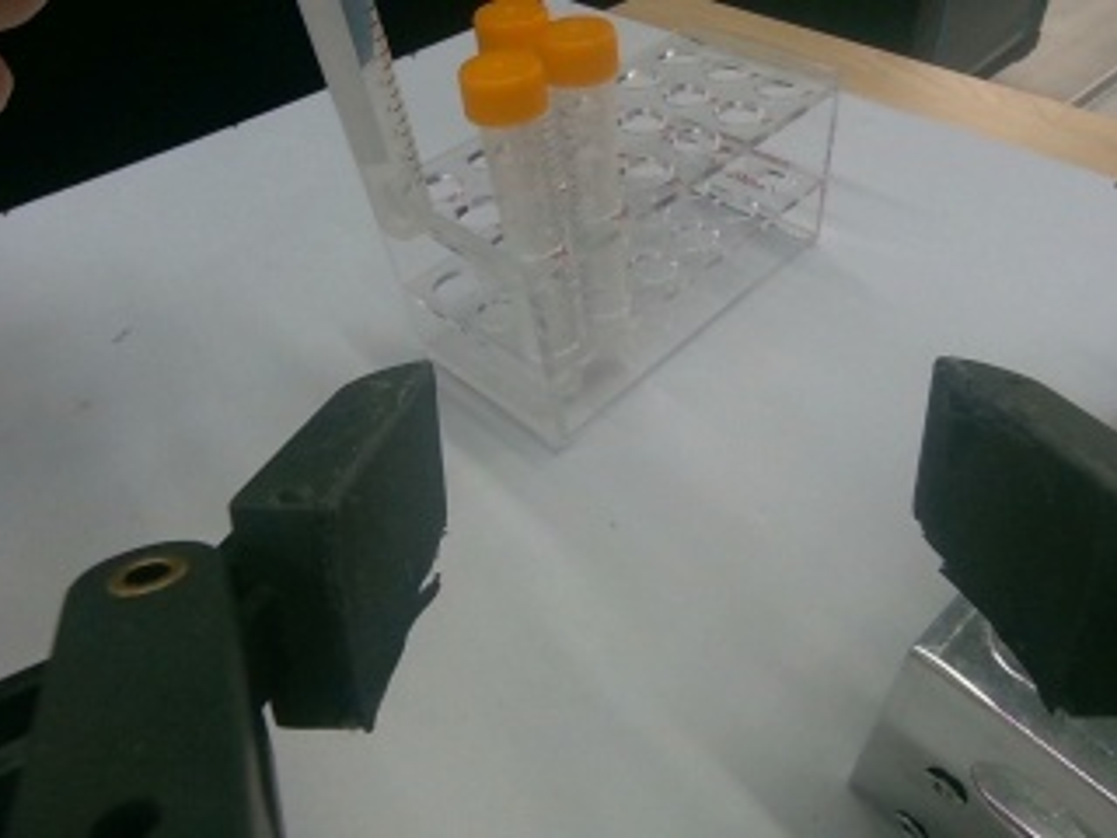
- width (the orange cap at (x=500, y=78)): 0.019 m
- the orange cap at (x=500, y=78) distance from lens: 0.179 m
